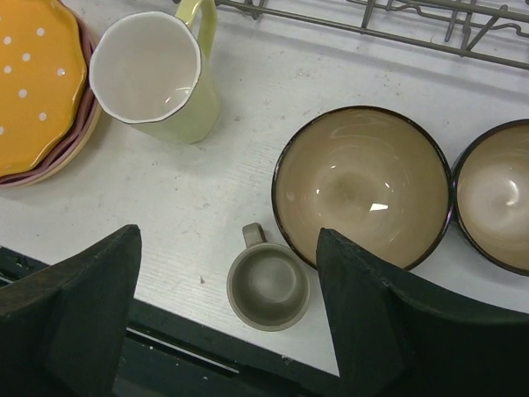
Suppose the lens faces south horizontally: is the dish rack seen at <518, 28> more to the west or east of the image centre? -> West
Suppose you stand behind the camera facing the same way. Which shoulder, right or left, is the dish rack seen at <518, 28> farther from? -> Left
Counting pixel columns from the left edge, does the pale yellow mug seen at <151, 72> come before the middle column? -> Yes
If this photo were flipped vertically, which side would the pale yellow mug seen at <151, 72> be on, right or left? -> Left
